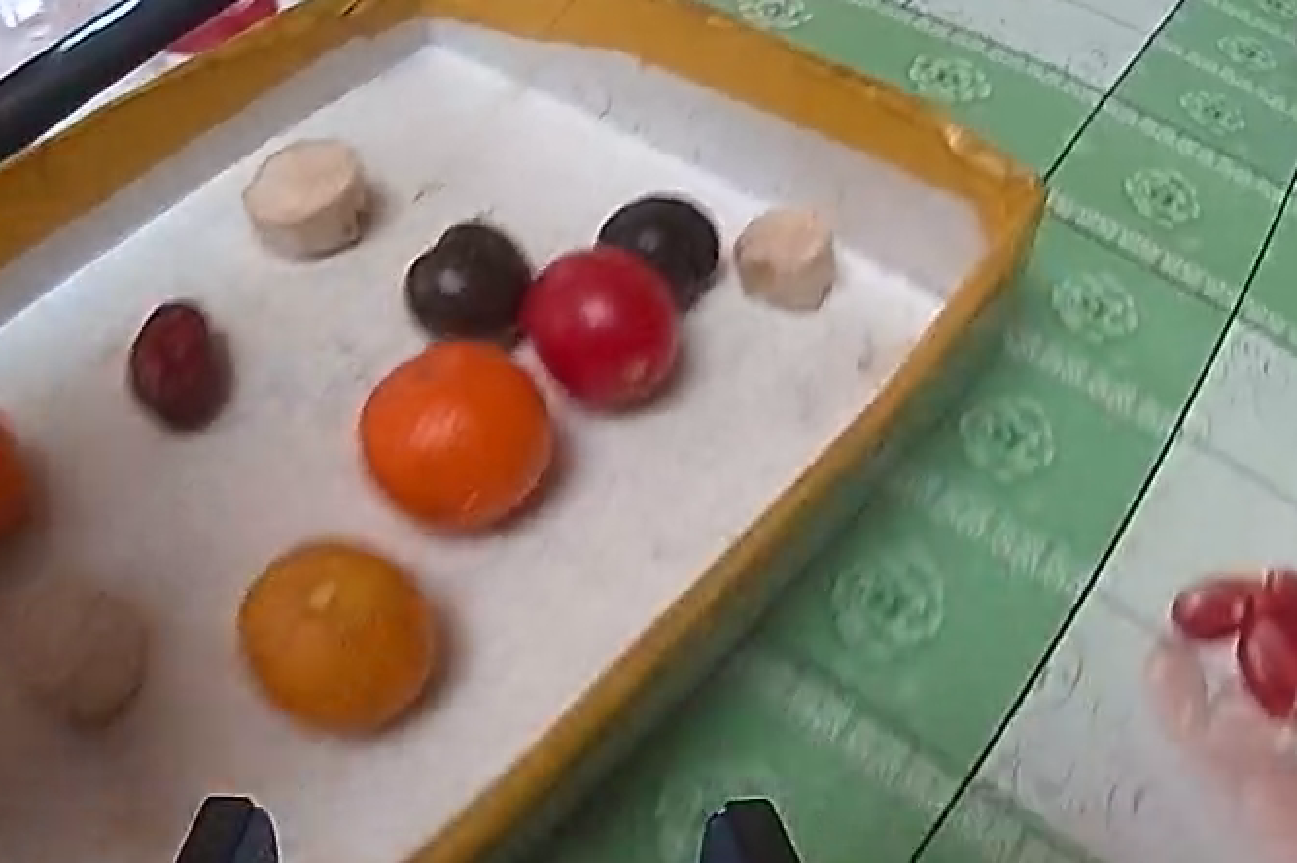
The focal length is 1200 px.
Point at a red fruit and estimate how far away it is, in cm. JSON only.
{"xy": [597, 313], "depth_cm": 22.0}
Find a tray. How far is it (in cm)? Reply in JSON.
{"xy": [533, 103], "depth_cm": 29.7}
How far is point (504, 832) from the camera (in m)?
0.144
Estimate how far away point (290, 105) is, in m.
0.299
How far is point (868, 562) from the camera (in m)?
0.210
